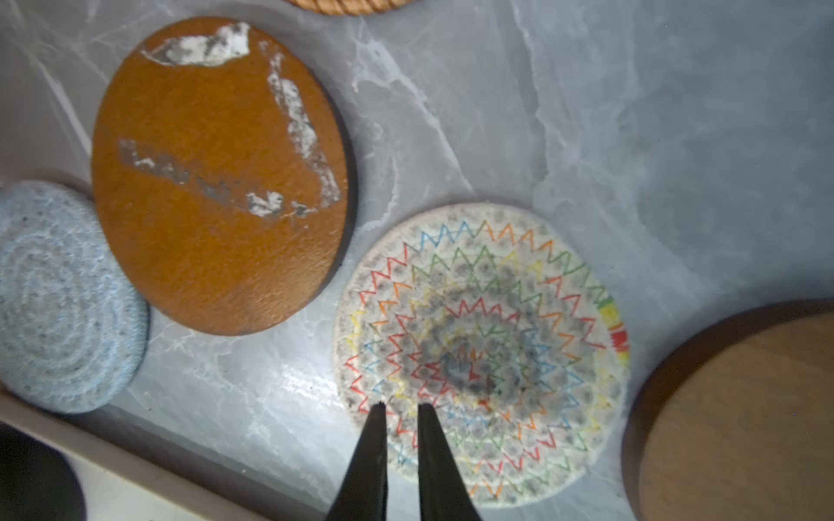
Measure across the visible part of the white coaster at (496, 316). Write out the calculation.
Actual size ≈ 10.6 cm
Opposite edges: (379, 238), (582, 475)
Apparent size = √((582 − 379)² + (475 − 238)²) = 312 px
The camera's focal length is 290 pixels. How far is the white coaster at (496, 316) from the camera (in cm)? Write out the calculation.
Distance from the camera = focal length × actual size / apparent size = 290 × 10.6 / 312 = 9.9 cm
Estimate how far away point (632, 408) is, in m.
0.103
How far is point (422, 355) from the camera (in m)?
0.109
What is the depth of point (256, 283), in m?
0.111
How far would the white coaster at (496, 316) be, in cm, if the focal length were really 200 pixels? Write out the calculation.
Distance from the camera = focal length × actual size / apparent size = 200 × 10.6 / 312 = 6.8 cm
